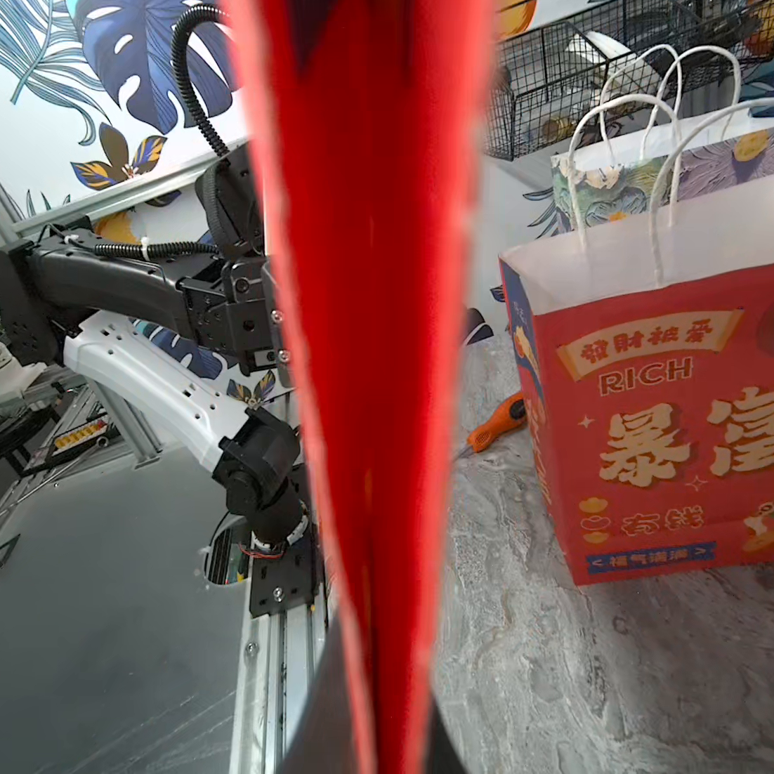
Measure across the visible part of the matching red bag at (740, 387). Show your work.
True span ≈ 27.9 cm
Endpoints: (706, 195), (771, 560)
Apparent span = √((771 − 706)² + (560 − 195)²) = 371 px
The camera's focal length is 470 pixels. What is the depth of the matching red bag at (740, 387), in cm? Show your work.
Distance from the camera = focal length × true span ÷ apparent span = 470 × 27.9 ÷ 371 = 35.3 cm
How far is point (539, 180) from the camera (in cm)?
77.3
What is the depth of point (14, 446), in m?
1.453
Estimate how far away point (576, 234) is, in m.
0.379
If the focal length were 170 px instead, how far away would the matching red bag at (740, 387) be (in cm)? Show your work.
Distance from the camera = focal length × true span ÷ apparent span = 170 × 27.9 ÷ 371 = 12.8 cm
